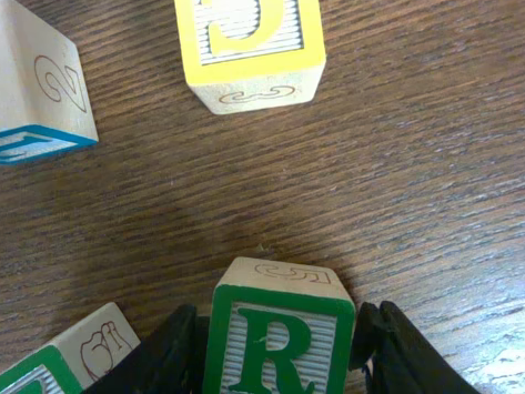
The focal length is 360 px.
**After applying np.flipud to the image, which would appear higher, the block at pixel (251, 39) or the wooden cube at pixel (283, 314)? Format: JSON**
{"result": "the wooden cube"}

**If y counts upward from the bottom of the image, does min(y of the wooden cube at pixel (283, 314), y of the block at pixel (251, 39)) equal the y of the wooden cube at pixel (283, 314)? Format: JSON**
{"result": "yes"}

